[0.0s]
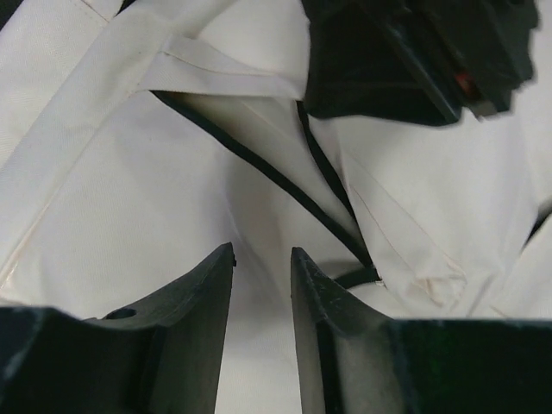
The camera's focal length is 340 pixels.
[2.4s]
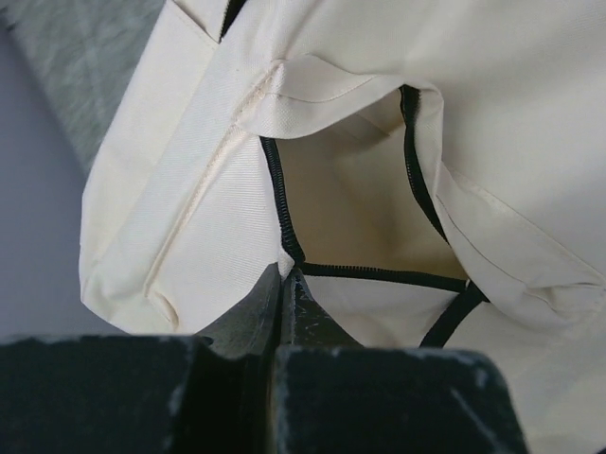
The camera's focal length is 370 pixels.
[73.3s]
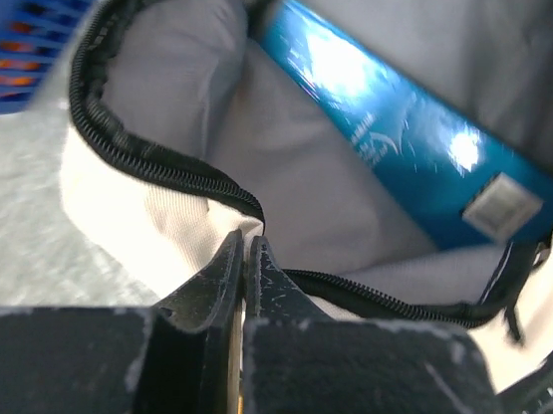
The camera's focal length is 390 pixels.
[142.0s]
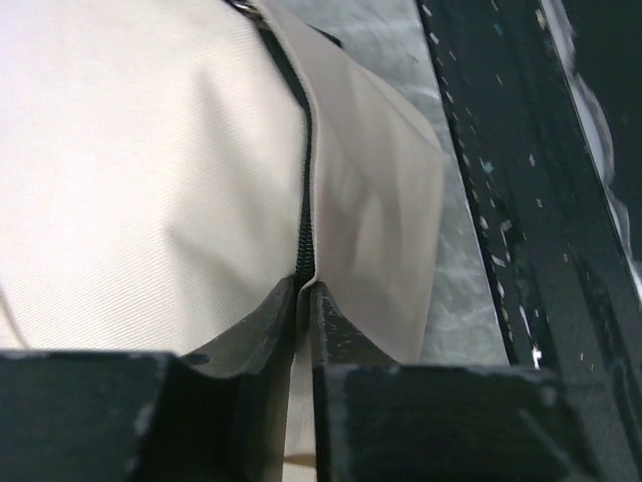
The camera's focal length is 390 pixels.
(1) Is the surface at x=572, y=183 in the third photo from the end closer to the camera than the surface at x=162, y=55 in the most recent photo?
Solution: No
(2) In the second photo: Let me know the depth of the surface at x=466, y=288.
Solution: 0.232 m
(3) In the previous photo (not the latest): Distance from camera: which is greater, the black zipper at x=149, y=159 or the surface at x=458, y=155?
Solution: The surface at x=458, y=155
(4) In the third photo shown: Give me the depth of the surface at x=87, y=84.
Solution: 0.150 m
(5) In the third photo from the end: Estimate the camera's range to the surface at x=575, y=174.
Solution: 0.222 m
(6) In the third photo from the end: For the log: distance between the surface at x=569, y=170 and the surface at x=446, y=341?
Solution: 0.129 m
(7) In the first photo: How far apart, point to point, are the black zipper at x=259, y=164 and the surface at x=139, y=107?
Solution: 0.067 m
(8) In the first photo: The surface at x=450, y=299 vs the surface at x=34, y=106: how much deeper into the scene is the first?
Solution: 0.028 m
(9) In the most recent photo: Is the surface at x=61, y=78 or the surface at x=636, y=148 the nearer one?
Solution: The surface at x=61, y=78
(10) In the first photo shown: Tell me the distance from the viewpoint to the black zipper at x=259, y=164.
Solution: 0.182 m
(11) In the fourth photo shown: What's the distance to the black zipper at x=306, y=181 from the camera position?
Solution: 0.146 m
